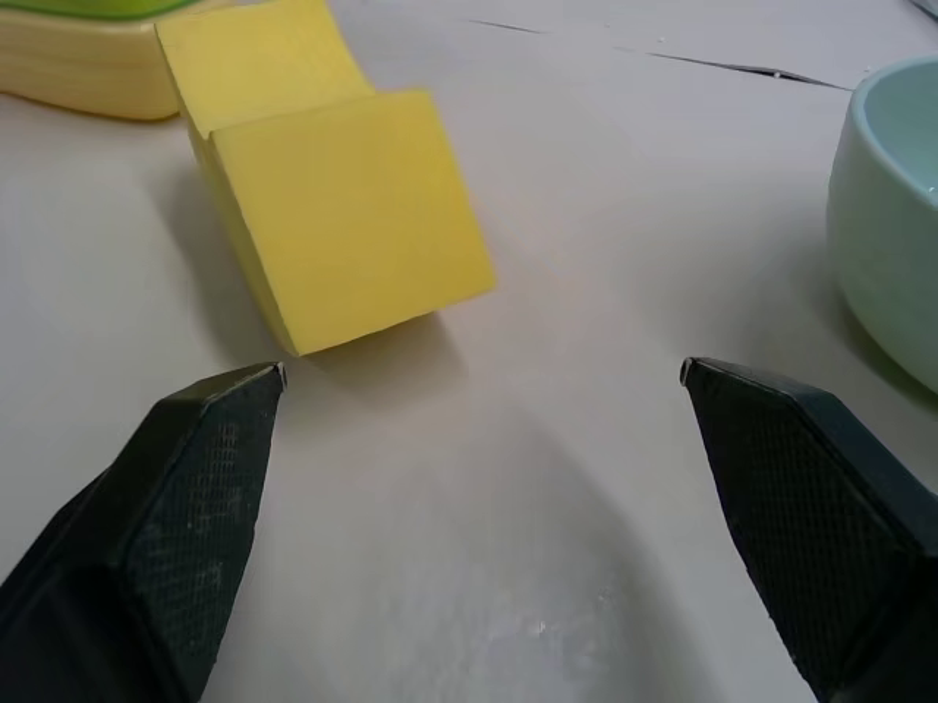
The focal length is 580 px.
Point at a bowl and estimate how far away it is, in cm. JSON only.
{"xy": [894, 205], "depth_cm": 12.3}
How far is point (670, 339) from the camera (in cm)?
16.5
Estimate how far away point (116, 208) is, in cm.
17.3
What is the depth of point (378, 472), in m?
0.132
